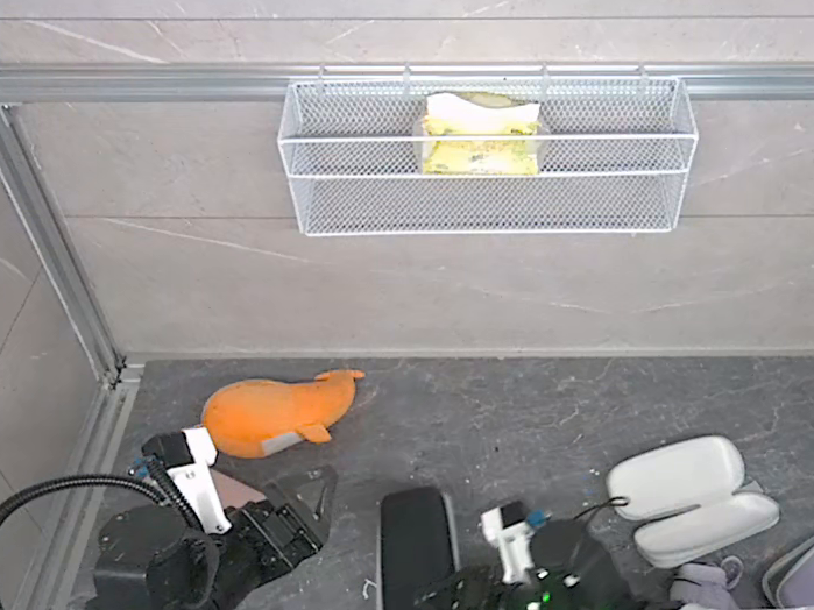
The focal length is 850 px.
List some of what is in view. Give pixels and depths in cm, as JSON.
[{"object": "yellow packet in basket", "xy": [465, 132], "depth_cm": 88.8}]
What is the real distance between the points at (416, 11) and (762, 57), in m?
0.379
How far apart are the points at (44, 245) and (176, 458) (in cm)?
57.3
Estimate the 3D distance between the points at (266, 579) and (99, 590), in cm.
15.6
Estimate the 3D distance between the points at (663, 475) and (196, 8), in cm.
75.3
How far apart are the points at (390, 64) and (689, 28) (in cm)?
32.3
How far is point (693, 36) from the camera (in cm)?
91.4
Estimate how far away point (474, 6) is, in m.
0.885
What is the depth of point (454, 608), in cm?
80.9
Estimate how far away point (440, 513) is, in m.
0.918
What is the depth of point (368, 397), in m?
1.189
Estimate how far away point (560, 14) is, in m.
0.888
